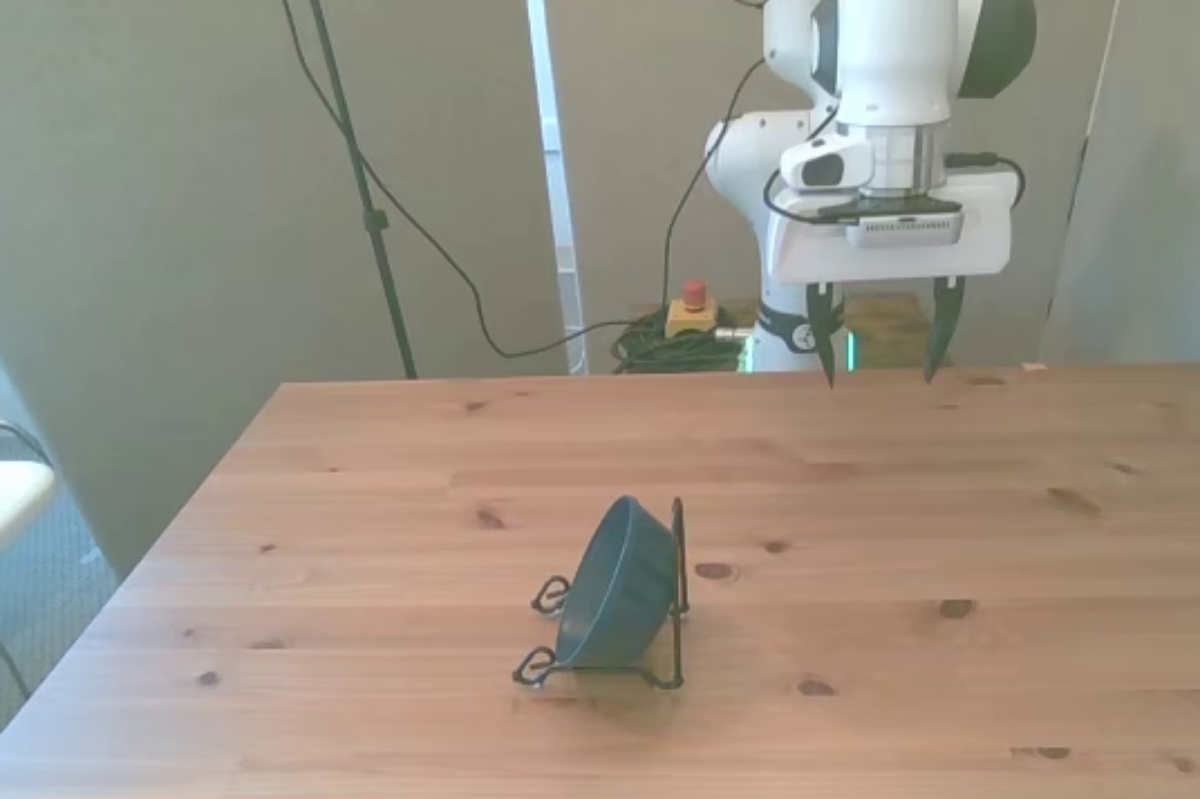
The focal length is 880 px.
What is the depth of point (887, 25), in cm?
61.1
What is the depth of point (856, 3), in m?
0.620
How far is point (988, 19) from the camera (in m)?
0.683
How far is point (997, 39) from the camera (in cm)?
68.7
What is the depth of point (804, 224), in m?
0.699
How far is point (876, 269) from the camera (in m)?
0.714
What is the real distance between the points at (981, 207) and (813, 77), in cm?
17.1
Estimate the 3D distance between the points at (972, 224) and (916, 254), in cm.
4.8
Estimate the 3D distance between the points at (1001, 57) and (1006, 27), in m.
0.021
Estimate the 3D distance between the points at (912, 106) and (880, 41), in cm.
5.1
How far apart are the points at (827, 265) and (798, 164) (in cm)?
8.5
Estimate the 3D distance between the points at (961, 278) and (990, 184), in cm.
7.8
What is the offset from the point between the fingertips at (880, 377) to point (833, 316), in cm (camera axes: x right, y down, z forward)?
-4.8, -4.9, -3.6
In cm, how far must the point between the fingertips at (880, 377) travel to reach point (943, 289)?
9.4
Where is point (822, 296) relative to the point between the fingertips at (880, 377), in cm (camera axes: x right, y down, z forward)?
-5.9, -6.4, -4.4
